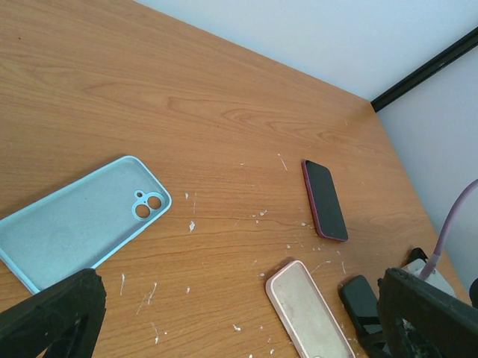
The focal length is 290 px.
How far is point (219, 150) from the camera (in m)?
0.421
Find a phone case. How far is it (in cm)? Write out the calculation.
Position in the image: (69, 231)
Opposite edges: (64, 187), (103, 261)
Size in pixels = sqrt((103 - 64)^2 + (261 - 187)^2) = 84 px
Physical size ≈ 7.8 cm
Distance = focal length * physical size / size in pixels = 290 * 7.8 / 84 = 26.9 cm
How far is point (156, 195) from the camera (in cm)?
32.6
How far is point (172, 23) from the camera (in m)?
0.499
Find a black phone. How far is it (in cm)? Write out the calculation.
Position in the image: (329, 223)
Opposite edges: (312, 162), (334, 239)
Size in pixels = sqrt((334 - 312)^2 + (239 - 162)^2) = 80 px
Physical size ≈ 14.3 cm
Distance = focal length * physical size / size in pixels = 290 * 14.3 / 80 = 51.8 cm
